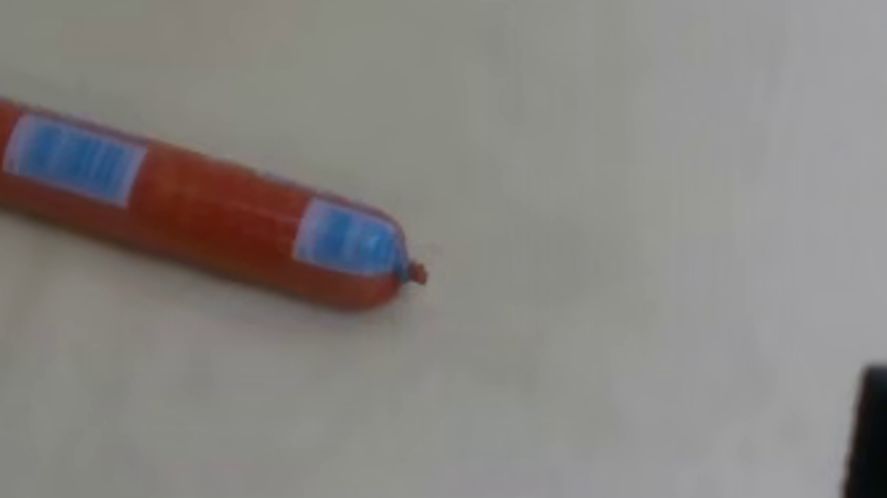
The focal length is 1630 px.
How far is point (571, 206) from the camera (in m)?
0.443
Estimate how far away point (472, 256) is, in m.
0.437
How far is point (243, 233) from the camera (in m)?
0.421
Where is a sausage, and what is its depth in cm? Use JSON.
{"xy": [161, 198], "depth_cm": 42.8}
